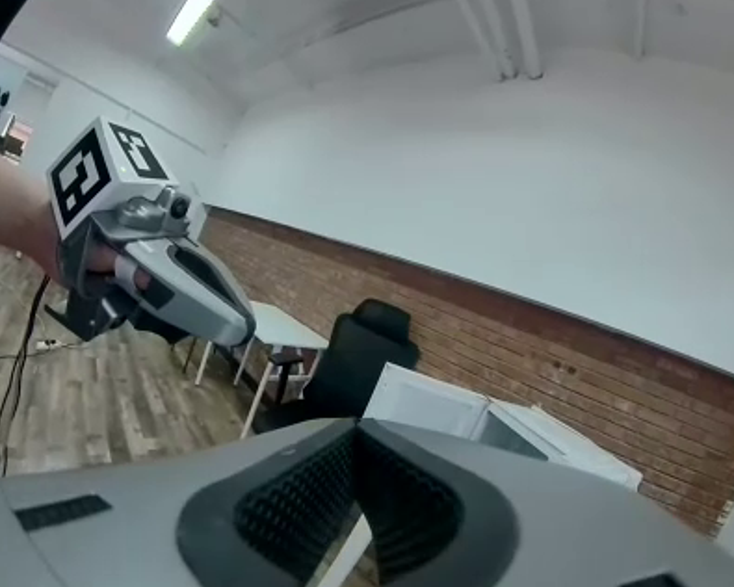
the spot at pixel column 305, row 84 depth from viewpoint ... 2.63 m.
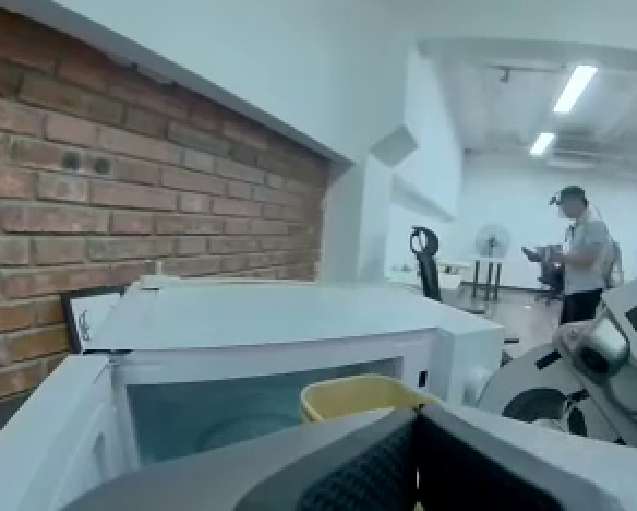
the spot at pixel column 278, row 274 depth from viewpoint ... 1.29 m.
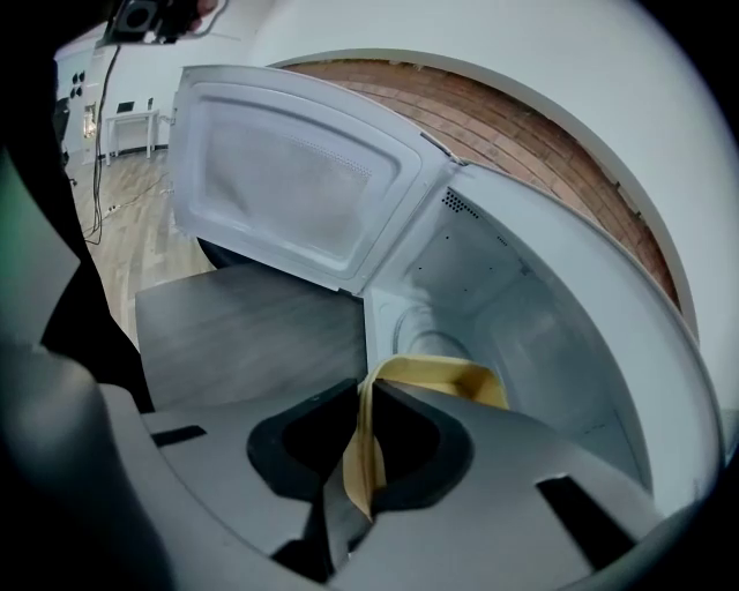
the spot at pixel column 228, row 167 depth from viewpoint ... 0.14 m.
